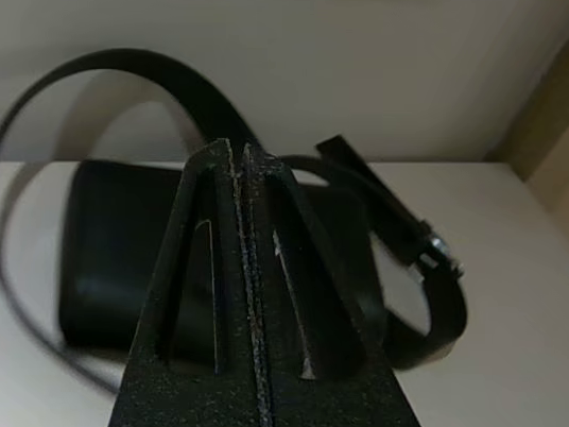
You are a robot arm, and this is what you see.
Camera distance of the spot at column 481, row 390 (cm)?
45.8 centimeters.

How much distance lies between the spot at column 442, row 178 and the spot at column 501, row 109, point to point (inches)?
3.4 inches.

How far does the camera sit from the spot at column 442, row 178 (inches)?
23.4 inches.

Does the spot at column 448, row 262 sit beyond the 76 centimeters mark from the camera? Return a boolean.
False

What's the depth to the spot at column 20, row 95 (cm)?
44.5 centimeters.

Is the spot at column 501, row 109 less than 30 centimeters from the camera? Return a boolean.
False

